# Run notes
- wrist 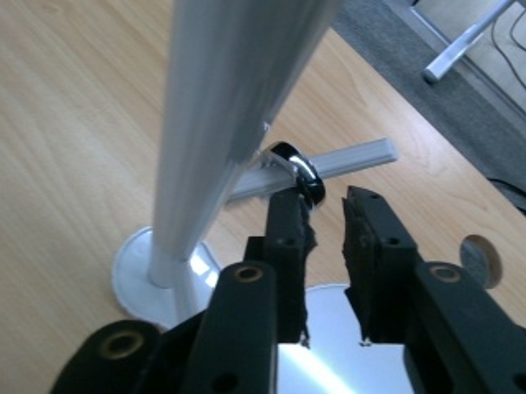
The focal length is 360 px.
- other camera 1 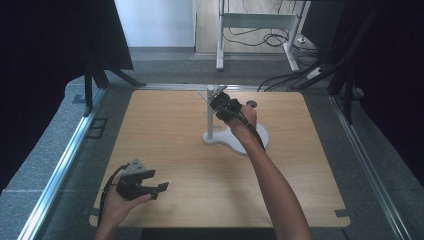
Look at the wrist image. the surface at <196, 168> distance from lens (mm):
76
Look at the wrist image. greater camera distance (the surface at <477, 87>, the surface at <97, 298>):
surface at <477, 87>
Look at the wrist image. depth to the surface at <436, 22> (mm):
1485
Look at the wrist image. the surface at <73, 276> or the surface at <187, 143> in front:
surface at <187, 143>
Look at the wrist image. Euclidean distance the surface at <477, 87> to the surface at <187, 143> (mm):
1688
